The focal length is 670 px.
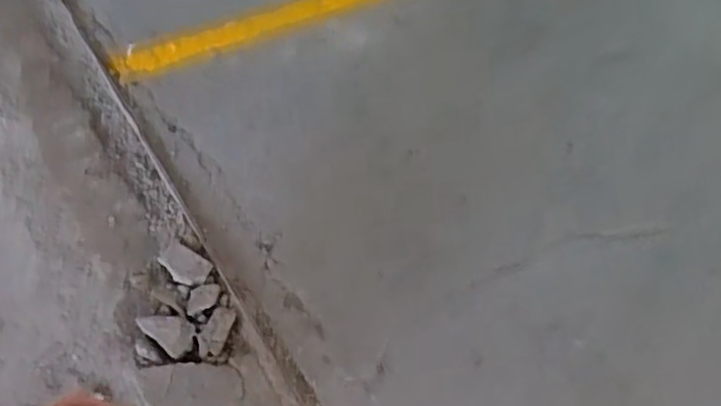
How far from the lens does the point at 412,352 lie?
1.286 m

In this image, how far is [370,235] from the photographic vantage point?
143.4 cm

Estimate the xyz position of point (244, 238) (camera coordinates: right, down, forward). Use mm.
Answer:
(-258, 80, 1464)

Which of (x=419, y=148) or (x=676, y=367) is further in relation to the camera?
(x=419, y=148)

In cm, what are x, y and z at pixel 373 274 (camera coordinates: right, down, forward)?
(2.4, 15.1, 142.4)

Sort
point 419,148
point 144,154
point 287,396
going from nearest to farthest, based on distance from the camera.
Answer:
point 287,396 < point 144,154 < point 419,148

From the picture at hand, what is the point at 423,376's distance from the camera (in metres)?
1.260

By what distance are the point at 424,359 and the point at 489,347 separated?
0.122 meters

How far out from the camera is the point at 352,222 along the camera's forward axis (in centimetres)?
143.1

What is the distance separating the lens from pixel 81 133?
1.491m

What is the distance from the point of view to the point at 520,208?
1.588 m

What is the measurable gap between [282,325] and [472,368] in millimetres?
365

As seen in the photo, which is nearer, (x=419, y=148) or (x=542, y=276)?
(x=542, y=276)

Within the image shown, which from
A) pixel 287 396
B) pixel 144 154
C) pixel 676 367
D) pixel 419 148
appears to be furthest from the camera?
pixel 419 148

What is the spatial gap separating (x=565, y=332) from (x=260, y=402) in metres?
0.598

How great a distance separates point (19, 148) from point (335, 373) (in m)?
0.896

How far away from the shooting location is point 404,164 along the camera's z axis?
1713mm

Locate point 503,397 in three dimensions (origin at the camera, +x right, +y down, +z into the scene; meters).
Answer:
(0.257, 0.356, 1.246)

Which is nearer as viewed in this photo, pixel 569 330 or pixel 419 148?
pixel 569 330

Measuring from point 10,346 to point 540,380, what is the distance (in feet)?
3.296

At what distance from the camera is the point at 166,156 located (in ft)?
5.042

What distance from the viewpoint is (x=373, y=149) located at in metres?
1.684

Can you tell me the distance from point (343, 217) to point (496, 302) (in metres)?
0.352
